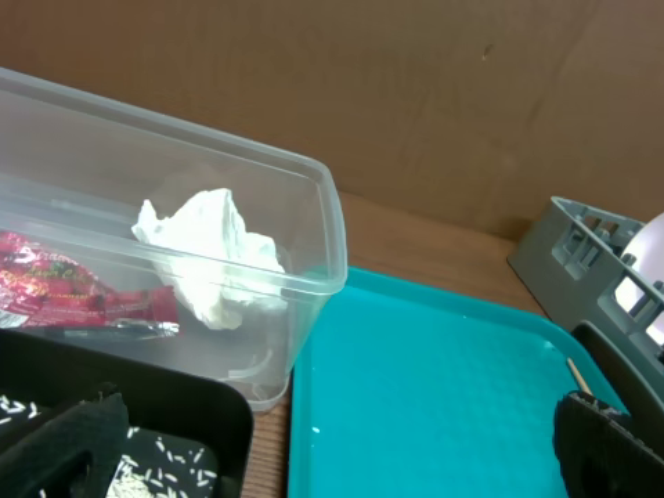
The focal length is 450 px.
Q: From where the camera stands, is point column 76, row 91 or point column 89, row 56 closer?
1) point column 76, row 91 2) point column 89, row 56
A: 1)
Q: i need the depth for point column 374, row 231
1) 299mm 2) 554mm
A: 2)
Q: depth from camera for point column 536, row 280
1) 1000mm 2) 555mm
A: 2)
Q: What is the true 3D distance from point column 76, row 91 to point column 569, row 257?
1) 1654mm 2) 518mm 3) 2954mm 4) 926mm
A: 2)
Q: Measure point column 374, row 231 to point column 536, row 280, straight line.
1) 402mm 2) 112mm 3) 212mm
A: 3)
